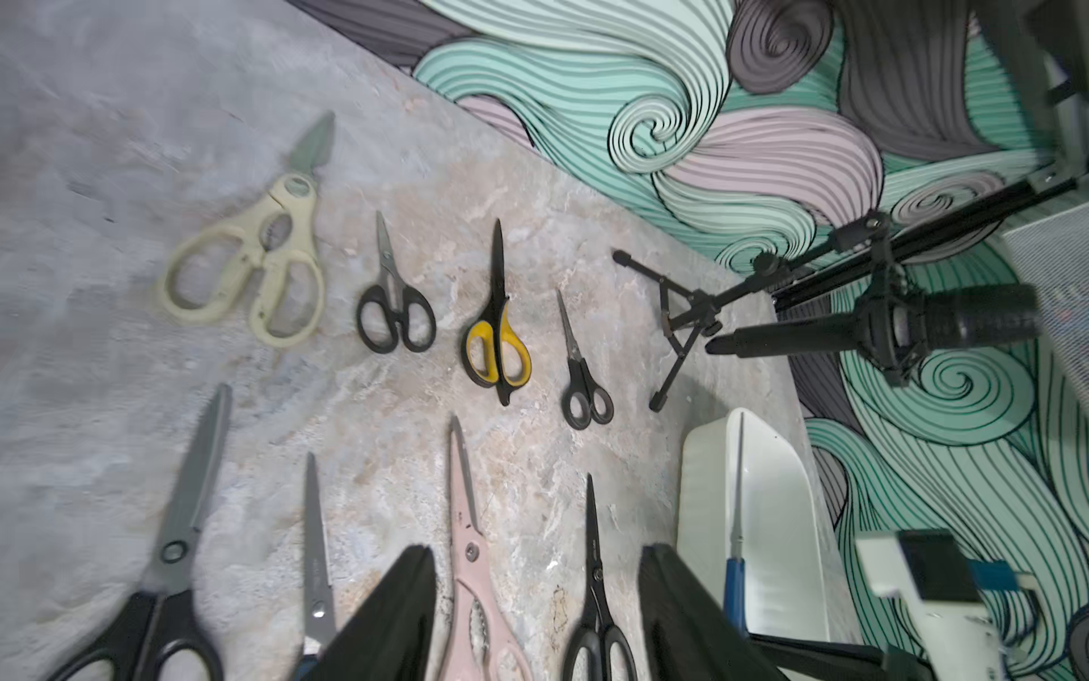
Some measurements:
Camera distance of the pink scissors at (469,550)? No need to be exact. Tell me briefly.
Depth: 27 cm.
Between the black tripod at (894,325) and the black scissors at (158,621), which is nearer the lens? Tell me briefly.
The black scissors is in front.
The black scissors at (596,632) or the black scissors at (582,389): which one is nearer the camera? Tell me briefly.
The black scissors at (596,632) is nearer.
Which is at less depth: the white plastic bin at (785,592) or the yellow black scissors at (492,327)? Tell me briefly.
The yellow black scissors is in front.
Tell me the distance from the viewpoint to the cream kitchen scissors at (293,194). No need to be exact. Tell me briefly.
27 cm, roughly.
